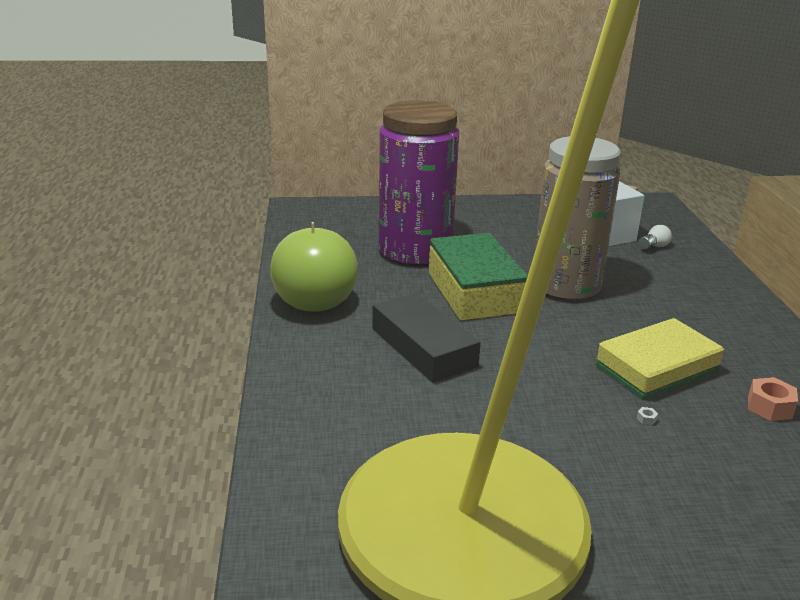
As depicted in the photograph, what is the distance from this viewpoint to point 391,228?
821 millimetres

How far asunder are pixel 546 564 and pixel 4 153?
357.7 centimetres

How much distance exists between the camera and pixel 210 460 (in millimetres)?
1786

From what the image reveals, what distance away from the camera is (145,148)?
3.57 m

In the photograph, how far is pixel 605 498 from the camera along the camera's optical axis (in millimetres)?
545

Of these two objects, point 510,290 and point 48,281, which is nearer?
point 510,290

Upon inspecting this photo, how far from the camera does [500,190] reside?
4.200ft

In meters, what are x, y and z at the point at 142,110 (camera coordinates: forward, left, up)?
(4.066, 1.289, 0.948)

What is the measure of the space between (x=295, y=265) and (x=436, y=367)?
0.519 feet

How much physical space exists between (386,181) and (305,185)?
467 mm

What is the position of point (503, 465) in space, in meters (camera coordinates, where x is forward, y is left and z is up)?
(0.544, -0.069, -0.111)

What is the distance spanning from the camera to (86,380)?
2.04 metres

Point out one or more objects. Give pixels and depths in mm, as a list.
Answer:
- sponge [659, 358]: 652 mm
- jar [416, 179]: 786 mm

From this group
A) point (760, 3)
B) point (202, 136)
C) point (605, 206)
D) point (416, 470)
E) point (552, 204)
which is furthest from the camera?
point (202, 136)

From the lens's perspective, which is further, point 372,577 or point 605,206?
point 605,206

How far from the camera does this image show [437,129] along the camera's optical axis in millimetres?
768

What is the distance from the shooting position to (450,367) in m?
0.66

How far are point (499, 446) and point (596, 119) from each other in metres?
0.26
